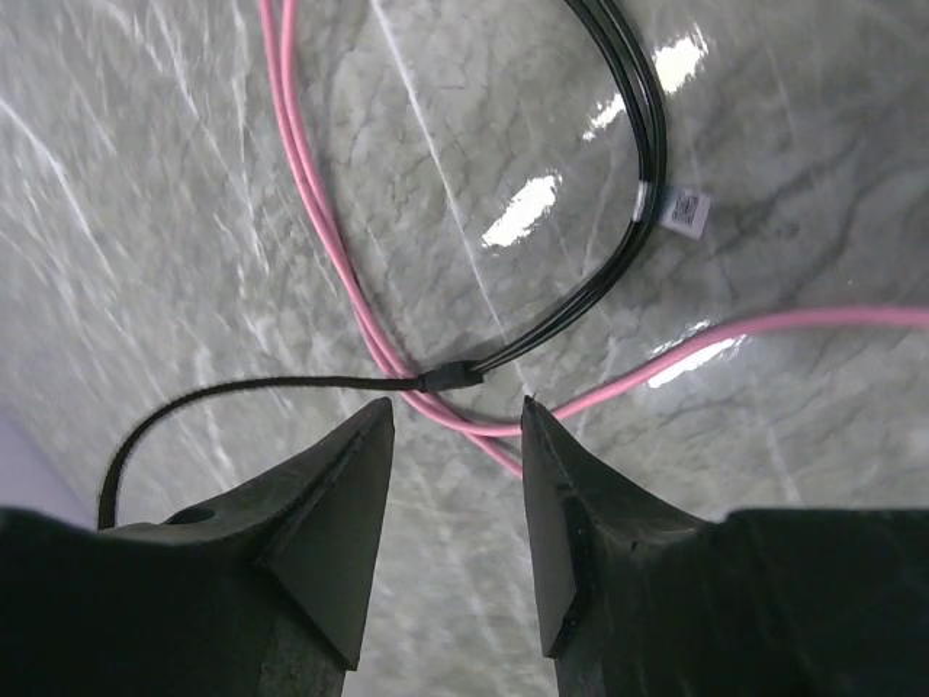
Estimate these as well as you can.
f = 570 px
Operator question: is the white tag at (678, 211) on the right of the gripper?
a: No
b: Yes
b
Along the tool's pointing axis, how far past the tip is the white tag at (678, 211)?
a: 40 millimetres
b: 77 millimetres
a
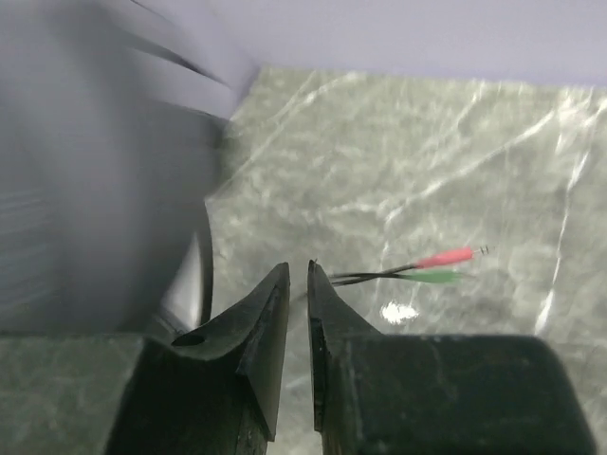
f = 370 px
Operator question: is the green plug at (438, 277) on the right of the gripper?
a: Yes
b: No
a
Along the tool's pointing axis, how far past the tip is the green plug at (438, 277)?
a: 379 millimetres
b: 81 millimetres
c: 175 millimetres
b
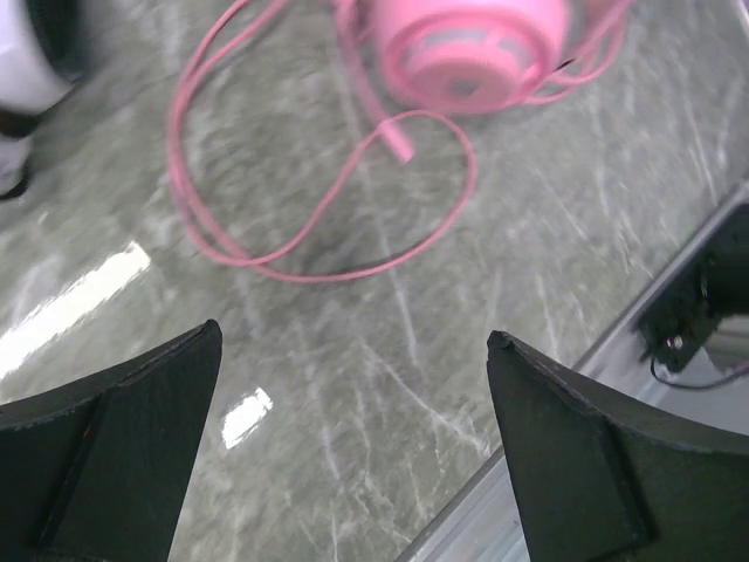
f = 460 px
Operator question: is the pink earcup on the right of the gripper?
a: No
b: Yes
b
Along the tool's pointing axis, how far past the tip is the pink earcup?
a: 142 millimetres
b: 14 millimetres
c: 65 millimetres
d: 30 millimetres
a
